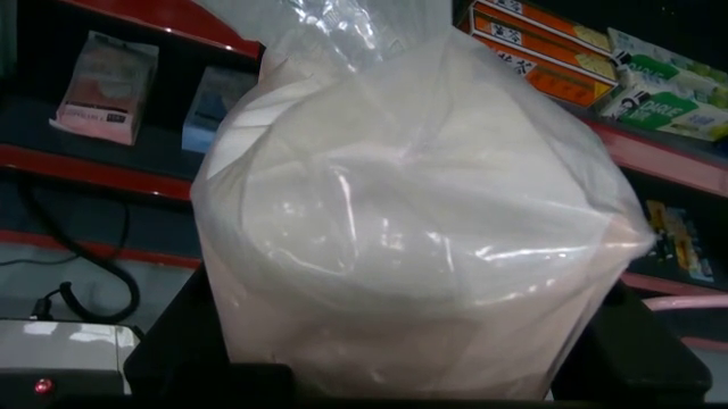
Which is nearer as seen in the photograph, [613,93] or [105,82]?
[613,93]

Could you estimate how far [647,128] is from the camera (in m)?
0.458

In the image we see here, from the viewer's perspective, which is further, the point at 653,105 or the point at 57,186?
the point at 57,186

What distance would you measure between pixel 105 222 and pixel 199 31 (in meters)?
0.804

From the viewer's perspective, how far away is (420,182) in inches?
2.69

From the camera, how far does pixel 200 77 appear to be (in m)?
0.743

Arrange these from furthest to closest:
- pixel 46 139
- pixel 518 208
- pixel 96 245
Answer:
1. pixel 96 245
2. pixel 46 139
3. pixel 518 208

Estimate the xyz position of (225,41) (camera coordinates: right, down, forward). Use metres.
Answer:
(-0.129, -0.158, 0.356)

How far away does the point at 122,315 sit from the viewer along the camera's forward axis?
0.945m

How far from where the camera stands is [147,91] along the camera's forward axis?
2.263 ft

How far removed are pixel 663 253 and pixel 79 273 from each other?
1.487 metres

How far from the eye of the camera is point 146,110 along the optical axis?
27.31 inches

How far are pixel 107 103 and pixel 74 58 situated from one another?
127 mm

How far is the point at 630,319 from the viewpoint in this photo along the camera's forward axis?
0.081 metres

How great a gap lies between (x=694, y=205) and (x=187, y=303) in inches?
53.83

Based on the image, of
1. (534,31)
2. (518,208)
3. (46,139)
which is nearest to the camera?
(518,208)

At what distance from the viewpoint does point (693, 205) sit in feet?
3.400

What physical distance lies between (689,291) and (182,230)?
4.387 feet

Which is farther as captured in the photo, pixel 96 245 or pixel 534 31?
pixel 96 245

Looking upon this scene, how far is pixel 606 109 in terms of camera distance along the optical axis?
42.7cm

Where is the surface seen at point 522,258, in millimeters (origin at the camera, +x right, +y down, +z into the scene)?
(28, 9, 65)

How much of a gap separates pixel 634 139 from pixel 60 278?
121.4 cm

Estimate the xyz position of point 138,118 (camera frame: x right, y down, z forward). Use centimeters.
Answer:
(-39.9, -15.7, 66.8)
